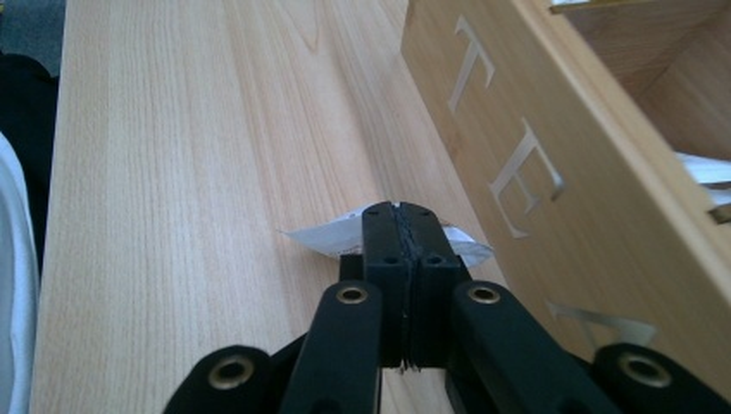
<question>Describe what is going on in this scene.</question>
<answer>A black gripper reaches over a light wooden surface, and a thin white packet is at its closed jaws. On the right is an open wooden box with large pale letters on its side and something white inside. Part of something pale and rounded shows at the left edge.</answer>
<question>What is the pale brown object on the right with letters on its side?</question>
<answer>It is an open wooden box.</answer>
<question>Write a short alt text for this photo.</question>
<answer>A black robot gripper over a light wood surface, with a white packet at its jaws and a lettered box to the right.</answer>
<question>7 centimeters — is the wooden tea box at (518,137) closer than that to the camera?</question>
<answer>no</answer>
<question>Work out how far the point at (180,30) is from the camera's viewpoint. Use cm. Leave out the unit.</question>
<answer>20.4</answer>
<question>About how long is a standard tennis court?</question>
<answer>A standard tennis court is about 23.8 metres (78 feet) long.</answer>
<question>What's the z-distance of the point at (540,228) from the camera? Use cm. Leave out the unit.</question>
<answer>12.1</answer>
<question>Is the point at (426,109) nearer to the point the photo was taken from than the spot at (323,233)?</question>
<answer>no</answer>
